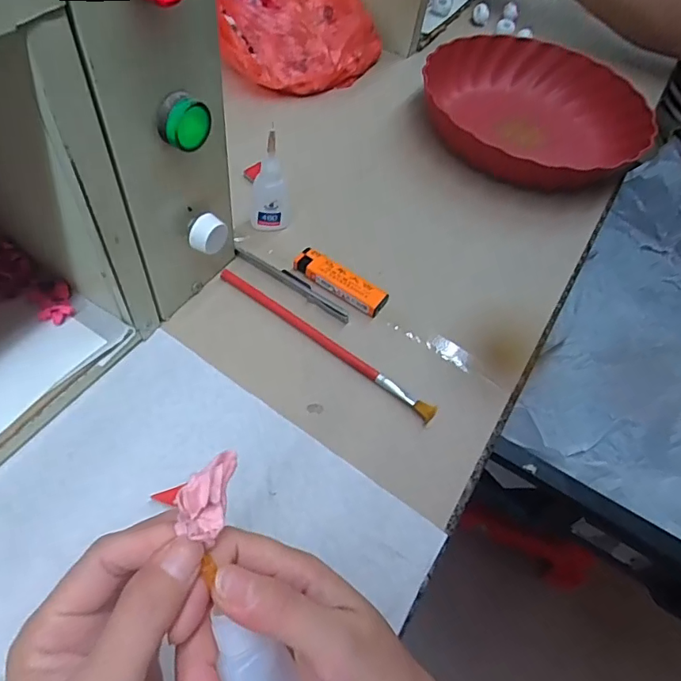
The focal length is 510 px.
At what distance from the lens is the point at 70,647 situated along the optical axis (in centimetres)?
17.1

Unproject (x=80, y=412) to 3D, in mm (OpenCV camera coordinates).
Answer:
(-169, 47, 328)

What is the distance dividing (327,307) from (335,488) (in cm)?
14.3

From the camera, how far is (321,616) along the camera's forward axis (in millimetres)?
190

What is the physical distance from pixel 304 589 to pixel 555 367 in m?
0.57

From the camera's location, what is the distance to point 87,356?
331mm

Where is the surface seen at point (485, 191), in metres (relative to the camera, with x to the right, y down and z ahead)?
(0.146, -0.150, 0.509)

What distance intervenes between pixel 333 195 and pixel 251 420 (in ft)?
0.93

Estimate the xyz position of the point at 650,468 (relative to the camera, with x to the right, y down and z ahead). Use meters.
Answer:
(0.348, 0.144, 0.568)

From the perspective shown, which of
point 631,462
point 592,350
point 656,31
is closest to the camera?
point 631,462

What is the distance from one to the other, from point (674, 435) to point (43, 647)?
69.3 centimetres

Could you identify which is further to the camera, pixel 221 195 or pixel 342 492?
pixel 221 195

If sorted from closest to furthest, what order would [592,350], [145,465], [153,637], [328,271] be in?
[153,637] → [145,465] → [328,271] → [592,350]

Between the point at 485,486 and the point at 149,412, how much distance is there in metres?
0.39

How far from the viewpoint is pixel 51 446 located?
0.32 m

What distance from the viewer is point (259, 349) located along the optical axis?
37.8 cm

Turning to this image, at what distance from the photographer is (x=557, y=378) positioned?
0.67 metres

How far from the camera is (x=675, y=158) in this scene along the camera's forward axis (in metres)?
0.73

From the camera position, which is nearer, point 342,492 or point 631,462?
point 342,492

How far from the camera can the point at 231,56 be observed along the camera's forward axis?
1.771 ft

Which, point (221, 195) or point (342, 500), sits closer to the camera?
point (342, 500)

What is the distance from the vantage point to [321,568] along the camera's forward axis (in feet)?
0.70

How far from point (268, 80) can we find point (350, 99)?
0.293 feet
